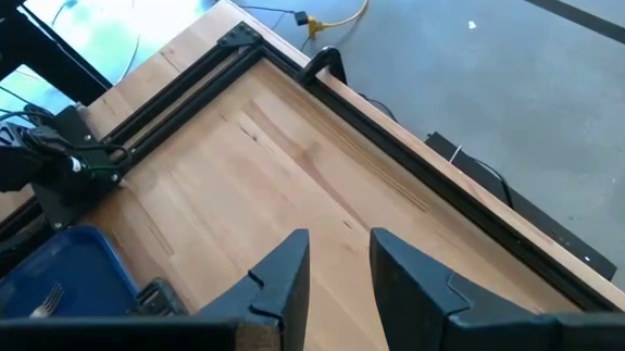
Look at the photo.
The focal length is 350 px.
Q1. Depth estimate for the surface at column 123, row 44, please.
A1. 83.2 inches

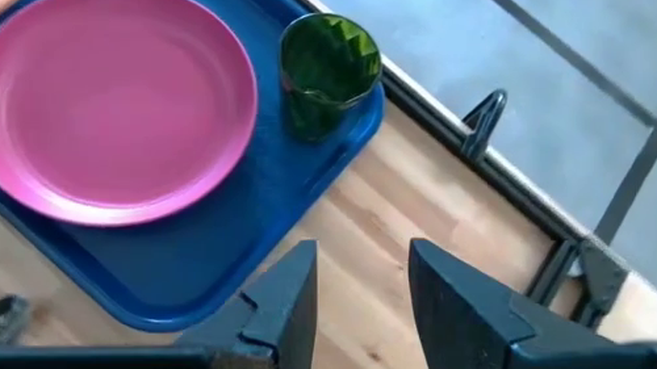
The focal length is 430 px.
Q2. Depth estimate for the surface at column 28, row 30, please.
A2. 15.8 inches

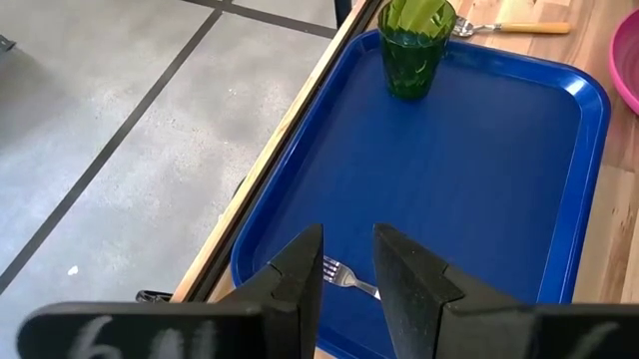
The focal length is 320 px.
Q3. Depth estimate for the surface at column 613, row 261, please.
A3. 13.7 inches

